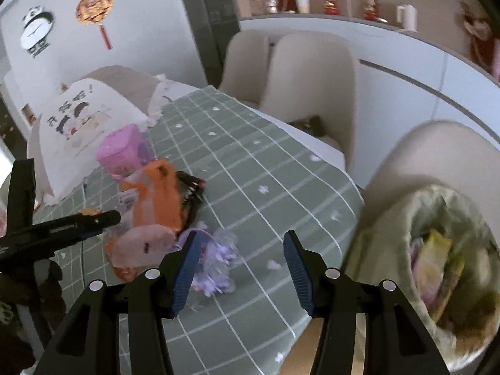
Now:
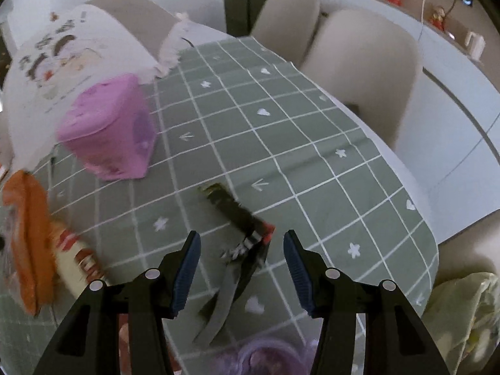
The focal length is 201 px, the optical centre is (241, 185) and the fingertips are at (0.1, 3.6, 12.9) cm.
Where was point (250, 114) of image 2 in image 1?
[204, 137]
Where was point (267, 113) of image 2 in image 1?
[214, 134]
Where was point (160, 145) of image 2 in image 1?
[155, 164]
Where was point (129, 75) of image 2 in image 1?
[131, 124]
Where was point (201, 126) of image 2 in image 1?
[177, 149]
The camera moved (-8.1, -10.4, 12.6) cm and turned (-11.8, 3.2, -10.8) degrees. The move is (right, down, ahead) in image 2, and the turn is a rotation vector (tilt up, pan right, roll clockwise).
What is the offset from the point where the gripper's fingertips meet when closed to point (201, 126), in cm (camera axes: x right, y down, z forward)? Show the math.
In image 1: (177, 149)
Lens distortion: small
Corrected for the turn = (177, 149) rotated by (11.8, -3.2, 10.8) degrees = (172, 89)
Parallax in y = 89 − 126 = -37 px
Pixels from centre = 89 − 185 = -96 px
Depth = (focal length × move down − pixels from centre × move ahead) / parallax = (201 × (-10.4) − (-96) × 12.6) / (-37) = (-2090.4 − (-1209.6)) / (-37) = -880.8 / (-37) = 23.8 cm
Right of the camera ≈ -4.9 cm
Down from the camera ≈ -7.2 cm
From the fingertips = (right, down, depth) − fingertips = (-4.9, -7.2, 23.8) − (0.1, 3.6, 12.9) = (-5.0, -10.8, 10.9) cm
Would the fingertips close on that exact spot? no
